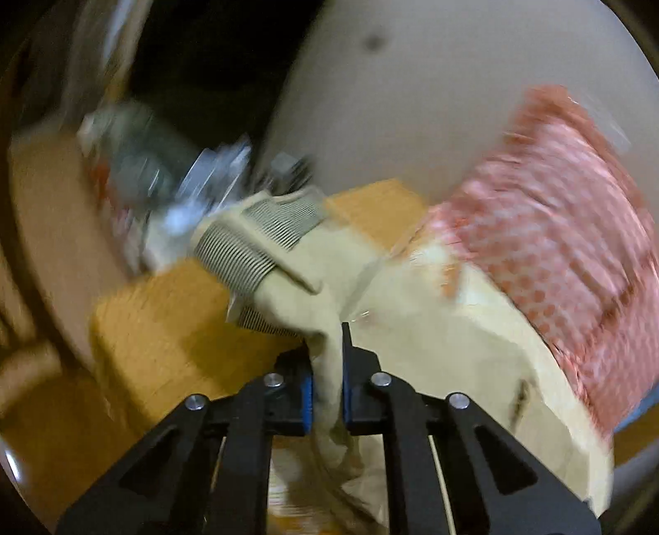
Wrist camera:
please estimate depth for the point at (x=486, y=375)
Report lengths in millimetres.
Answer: around 198 millimetres
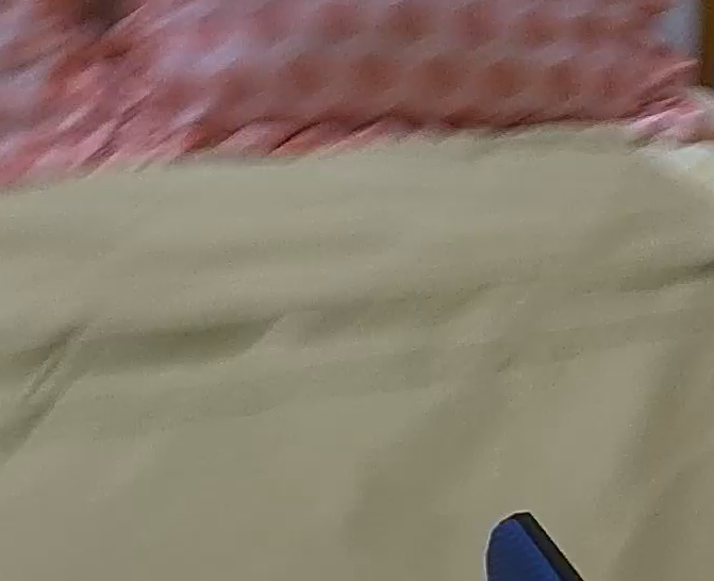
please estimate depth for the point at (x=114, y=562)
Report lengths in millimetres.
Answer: around 165 millimetres
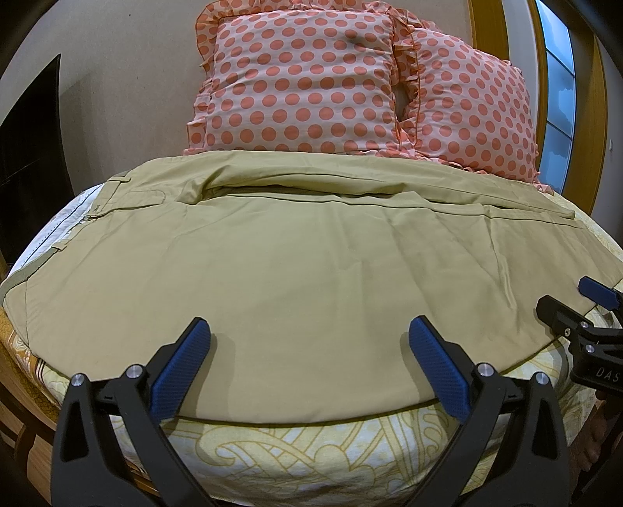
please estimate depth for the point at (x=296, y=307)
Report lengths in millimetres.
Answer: around 131 millimetres
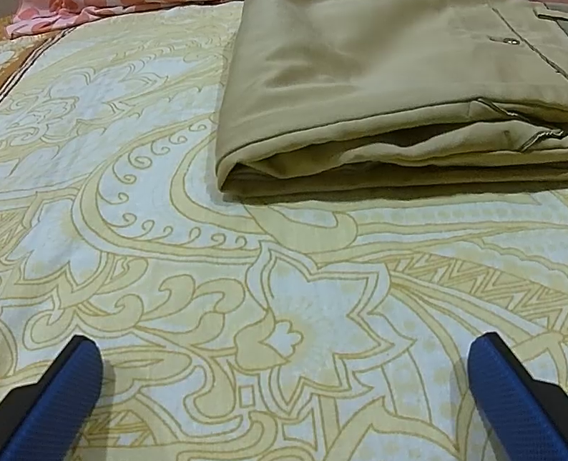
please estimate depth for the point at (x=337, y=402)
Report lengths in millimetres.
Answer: around 107 millimetres
